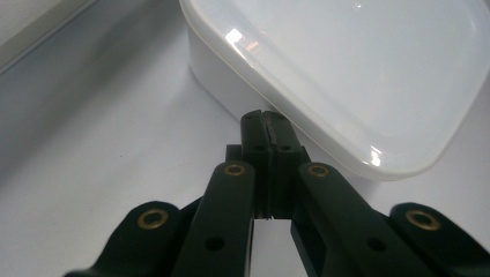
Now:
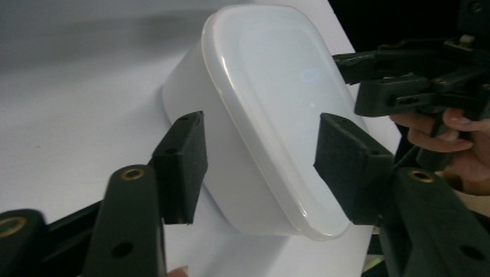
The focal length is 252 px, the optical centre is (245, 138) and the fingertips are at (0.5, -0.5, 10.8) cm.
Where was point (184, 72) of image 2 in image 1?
[200, 53]
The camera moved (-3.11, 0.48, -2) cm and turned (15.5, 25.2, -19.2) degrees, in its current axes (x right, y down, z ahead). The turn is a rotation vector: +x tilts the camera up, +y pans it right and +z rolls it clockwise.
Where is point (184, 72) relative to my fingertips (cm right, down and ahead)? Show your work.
Match in image 1: (200, 53)
Lens distortion: small
With the camera's turn undone = (200, 53) rotated by (-15.5, -25.2, 19.2) degrees = (101, 85)
Parallax in x = 101 - 184 = -83 px
Pixels from centre = 101 - 245 = -144 px
Depth = (focal length · move right - pixels from centre · move ahead) / parallax = (252 · (-3.11) - (-144) · (-2)) / (-83) = (-783.72 - 288) / (-83) = -1071.72 / (-83) = 12.9 cm
Right of the camera = (x - centre x) · depth / focal length = (184 - 245) · 12.9 / 252 = -3.1 cm
Down from the camera = (y - centre y) · depth / focal length = (72 - 138) · 12.9 / 252 = -3.4 cm
From the fingertips = (right, down, depth) - fingertips = (-3.1, -3.4, 12.9) - (0.5, -0.5, 10.8) = (-3.6, -2.9, 2.1) cm
Is that point where the fingertips would close? no
